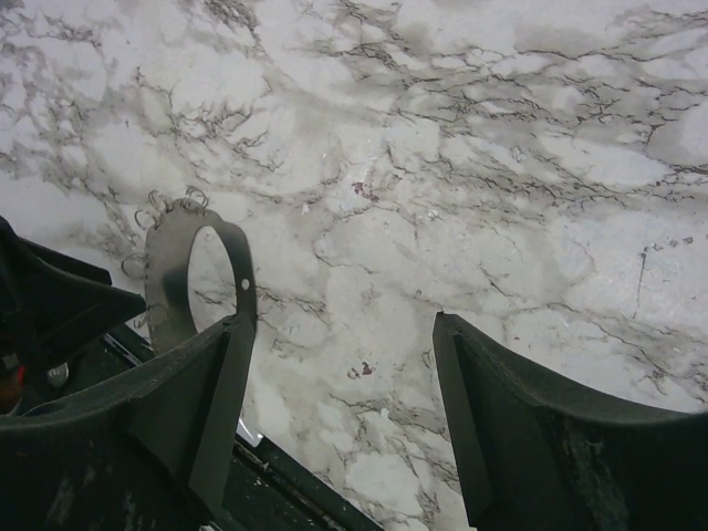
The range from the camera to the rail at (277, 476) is 34.2 cm.
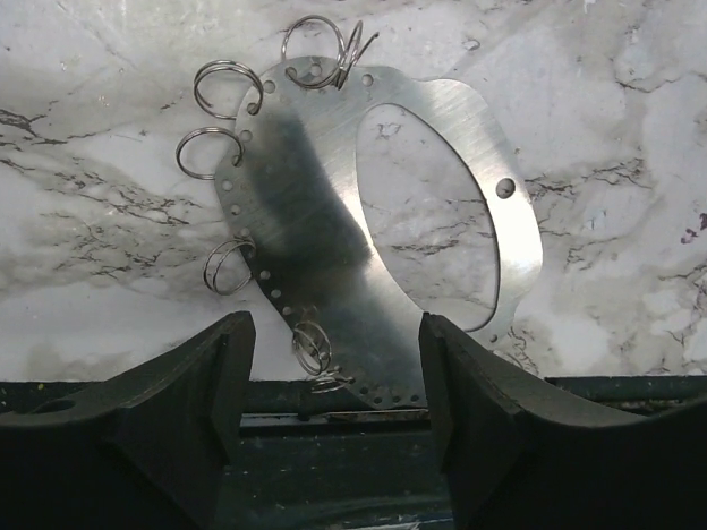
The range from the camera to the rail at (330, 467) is 22.6 cm.
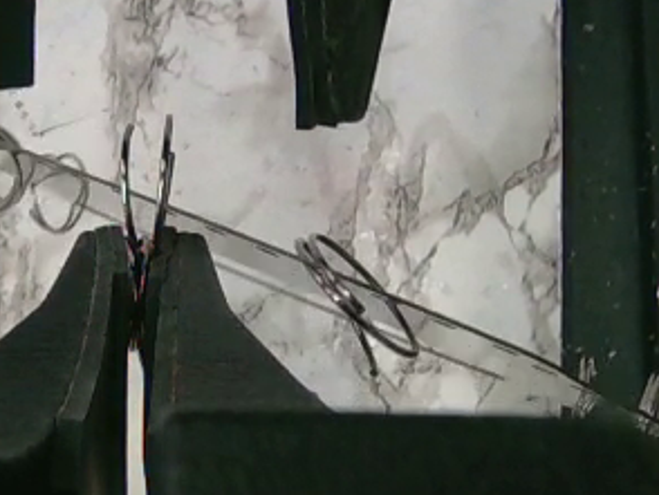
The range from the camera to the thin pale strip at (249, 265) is 38.6 cm.
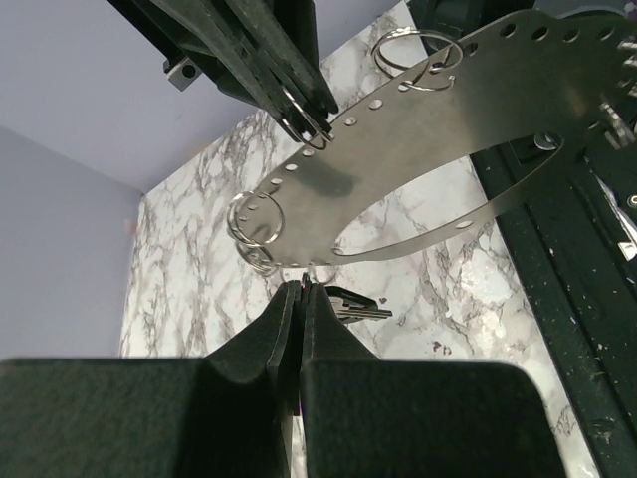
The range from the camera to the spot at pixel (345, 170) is 13.6 cm.
